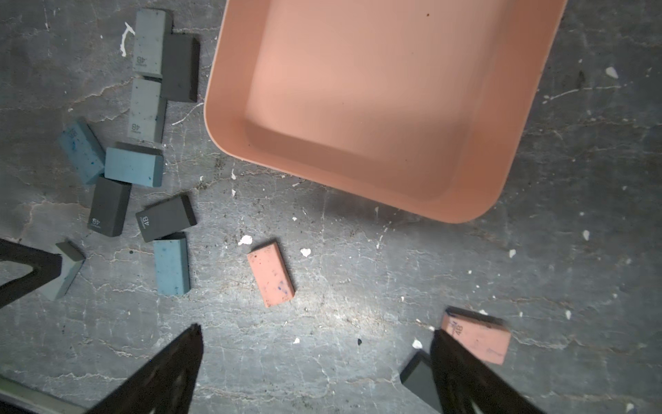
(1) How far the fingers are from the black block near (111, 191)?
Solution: The black block near (111, 191) lies roughly 0.210 m from the fingertips.
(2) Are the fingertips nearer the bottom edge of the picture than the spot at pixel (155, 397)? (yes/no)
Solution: No.
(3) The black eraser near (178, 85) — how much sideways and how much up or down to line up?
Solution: Before approaching the black eraser near (178, 85), the arm must first move 0.113 m to the left and 0.086 m up.
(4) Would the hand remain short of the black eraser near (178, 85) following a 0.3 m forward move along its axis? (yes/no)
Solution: No.
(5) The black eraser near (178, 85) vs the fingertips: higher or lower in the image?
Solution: In the image, the black eraser near (178, 85) appears higher than the fingertips.
